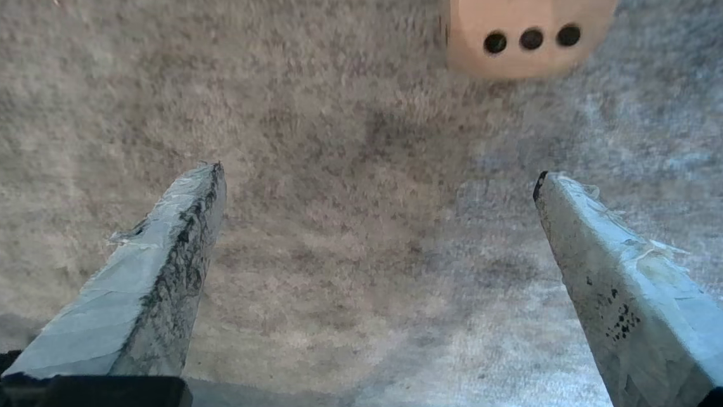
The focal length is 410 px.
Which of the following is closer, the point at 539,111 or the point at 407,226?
the point at 539,111

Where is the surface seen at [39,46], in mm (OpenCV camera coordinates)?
(-166, -81, 204)

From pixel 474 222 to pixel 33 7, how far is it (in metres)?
0.257

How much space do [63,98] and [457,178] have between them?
22.3 centimetres

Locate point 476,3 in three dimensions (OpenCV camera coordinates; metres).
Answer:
(0.038, -0.066, 0.137)

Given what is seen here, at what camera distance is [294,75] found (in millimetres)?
205

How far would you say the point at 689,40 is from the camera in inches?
7.23

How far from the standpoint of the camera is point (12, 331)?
1.140 ft

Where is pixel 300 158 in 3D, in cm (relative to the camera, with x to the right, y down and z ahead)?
(-3.5, -2.5, 23.1)

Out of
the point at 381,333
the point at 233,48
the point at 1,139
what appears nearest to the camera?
the point at 233,48

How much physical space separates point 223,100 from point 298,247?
0.104 metres

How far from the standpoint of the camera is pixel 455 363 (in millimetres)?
325

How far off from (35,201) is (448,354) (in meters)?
0.313

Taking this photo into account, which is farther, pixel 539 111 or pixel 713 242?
pixel 713 242

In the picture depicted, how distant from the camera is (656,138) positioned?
0.209m

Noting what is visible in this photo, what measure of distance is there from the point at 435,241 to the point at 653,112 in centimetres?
12.9

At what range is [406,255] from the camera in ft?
0.869

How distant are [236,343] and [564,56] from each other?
30.8 cm

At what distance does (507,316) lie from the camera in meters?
0.290

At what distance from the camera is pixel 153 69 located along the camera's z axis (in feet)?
0.681

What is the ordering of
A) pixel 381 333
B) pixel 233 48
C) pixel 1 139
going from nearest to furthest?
pixel 233 48 → pixel 1 139 → pixel 381 333

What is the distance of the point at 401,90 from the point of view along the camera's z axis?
20.5 cm
